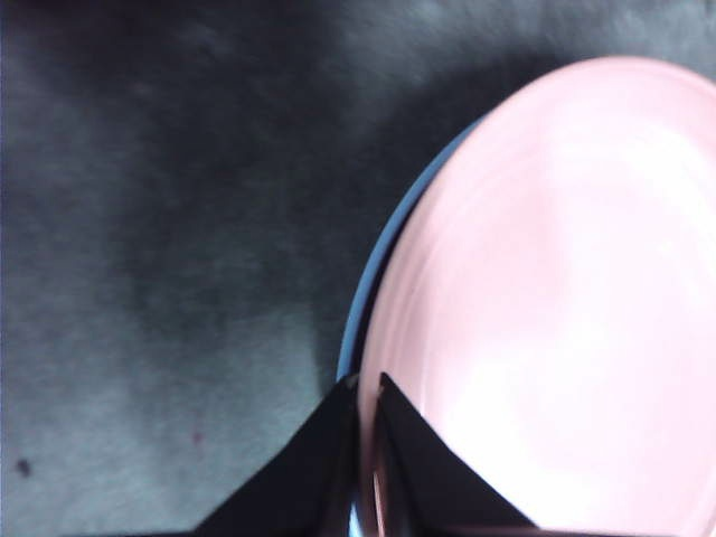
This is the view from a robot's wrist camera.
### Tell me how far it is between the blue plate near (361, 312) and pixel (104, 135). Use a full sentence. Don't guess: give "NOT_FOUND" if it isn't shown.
A straight line from the blue plate near (361, 312) to pixel (104, 135) would be 0.084 m long.

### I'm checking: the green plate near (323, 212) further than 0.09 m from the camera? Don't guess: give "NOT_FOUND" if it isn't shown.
NOT_FOUND

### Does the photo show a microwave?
no

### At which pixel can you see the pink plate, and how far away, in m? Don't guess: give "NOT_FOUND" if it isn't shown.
(558, 303), 0.180 m

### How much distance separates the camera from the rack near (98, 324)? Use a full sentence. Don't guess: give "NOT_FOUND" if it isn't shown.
NOT_FOUND

